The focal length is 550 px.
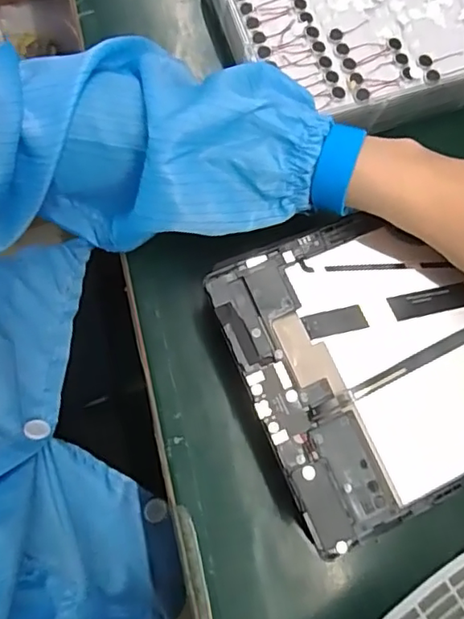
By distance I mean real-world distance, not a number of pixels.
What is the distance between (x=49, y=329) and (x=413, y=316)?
0.325 meters

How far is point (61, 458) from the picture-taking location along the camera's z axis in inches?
18.02

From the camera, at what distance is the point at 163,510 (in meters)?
0.504

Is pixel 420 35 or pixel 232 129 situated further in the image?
pixel 420 35

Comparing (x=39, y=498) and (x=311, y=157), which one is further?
(x=39, y=498)

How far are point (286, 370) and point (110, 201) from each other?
0.159 meters

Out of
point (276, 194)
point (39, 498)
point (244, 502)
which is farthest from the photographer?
point (39, 498)

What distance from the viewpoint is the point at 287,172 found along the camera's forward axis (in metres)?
0.279

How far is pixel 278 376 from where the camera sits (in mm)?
292

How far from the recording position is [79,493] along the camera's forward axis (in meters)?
0.465

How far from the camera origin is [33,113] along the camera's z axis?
294 mm

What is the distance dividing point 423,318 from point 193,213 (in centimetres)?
13.9

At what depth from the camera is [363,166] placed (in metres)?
0.272

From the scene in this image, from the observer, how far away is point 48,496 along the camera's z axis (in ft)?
1.491

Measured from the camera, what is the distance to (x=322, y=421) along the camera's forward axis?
288mm

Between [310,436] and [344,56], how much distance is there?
0.240m

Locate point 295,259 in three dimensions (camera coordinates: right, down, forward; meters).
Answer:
(0.036, -0.031, 0.305)

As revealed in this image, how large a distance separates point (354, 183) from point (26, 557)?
1.245 feet

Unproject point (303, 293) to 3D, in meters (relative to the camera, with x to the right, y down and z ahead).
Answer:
(0.040, -0.011, 0.303)

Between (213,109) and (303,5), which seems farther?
(303,5)

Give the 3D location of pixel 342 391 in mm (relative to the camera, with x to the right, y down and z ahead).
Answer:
(58, 39, 292)

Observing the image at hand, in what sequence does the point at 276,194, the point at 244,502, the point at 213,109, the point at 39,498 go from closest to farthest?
the point at 213,109, the point at 276,194, the point at 244,502, the point at 39,498

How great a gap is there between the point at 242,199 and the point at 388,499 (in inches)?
6.59
